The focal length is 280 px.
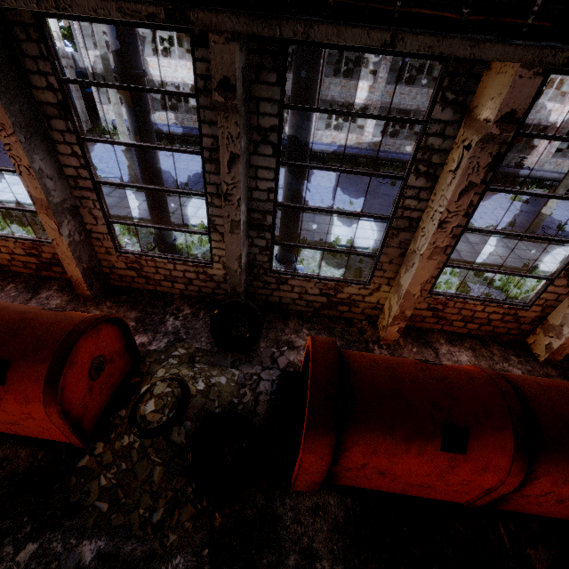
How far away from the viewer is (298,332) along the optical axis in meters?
8.32

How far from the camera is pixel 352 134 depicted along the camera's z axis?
75.7ft

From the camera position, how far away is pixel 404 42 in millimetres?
4043

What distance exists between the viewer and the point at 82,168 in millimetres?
6773

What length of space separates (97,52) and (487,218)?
29846mm

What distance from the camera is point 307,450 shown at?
14.4 ft

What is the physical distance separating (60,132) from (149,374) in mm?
5824

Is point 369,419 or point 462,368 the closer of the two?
point 369,419

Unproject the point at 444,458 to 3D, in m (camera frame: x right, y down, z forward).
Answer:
(2.53, 2.74, 4.49)

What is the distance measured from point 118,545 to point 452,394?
19.6 ft

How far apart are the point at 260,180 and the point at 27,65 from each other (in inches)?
195

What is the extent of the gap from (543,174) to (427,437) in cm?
2647

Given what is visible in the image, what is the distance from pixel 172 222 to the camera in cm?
1325

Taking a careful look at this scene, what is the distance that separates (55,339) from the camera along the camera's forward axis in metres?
4.92

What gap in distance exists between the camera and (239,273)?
7238mm

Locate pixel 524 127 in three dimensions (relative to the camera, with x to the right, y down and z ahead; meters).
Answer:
(20.93, -13.66, 24.77)

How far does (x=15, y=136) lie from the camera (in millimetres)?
5660

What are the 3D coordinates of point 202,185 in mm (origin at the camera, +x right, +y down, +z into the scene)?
(-4914, -5923, 17000)

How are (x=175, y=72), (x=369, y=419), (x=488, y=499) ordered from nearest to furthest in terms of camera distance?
(x=369, y=419) → (x=488, y=499) → (x=175, y=72)

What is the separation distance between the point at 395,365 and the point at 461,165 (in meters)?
3.86

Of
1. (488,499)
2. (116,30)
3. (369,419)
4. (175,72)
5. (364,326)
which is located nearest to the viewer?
(369,419)

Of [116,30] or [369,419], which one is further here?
[116,30]

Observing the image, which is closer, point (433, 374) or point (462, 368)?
point (433, 374)
